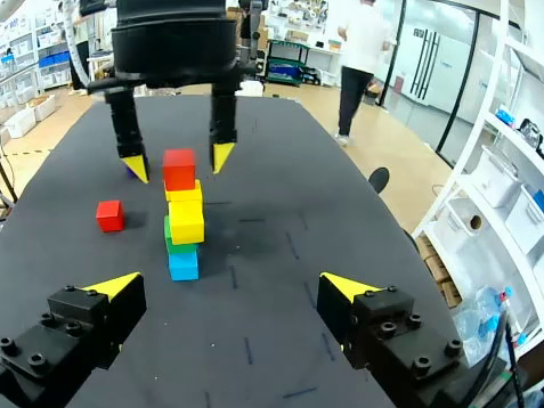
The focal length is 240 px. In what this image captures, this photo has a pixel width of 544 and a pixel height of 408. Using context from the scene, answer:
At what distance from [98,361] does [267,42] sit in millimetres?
4250

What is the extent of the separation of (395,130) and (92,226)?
3.646m

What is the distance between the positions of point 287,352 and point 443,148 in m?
3.702

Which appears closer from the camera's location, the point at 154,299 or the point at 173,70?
the point at 173,70

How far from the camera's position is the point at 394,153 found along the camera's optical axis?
244.4cm

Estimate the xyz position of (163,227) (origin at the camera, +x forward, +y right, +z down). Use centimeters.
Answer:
(29.5, -14.2, 3.2)

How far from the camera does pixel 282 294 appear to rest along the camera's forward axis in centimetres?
26.0

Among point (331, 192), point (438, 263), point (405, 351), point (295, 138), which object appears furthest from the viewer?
point (438, 263)

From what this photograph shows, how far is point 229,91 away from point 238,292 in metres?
0.203

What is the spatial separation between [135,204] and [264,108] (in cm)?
48.3

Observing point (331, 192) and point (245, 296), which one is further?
point (331, 192)

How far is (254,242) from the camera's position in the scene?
30.8 cm

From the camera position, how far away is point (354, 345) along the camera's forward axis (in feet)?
0.239

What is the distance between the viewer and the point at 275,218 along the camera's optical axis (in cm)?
34.7

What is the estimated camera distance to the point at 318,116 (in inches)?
110.55

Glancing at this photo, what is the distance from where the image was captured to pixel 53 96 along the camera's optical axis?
1.946 meters

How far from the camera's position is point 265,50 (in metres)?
3.340

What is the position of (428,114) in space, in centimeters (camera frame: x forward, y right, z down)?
(304.2, 252.7, -134.7)

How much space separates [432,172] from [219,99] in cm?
289.7

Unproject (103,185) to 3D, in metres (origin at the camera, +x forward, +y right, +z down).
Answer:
(0.325, -0.275, -0.029)

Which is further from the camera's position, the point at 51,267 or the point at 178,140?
the point at 178,140

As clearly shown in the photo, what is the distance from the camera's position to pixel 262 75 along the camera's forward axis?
144.05 inches

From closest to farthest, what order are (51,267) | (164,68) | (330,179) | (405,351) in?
1. (405,351)
2. (164,68)
3. (51,267)
4. (330,179)
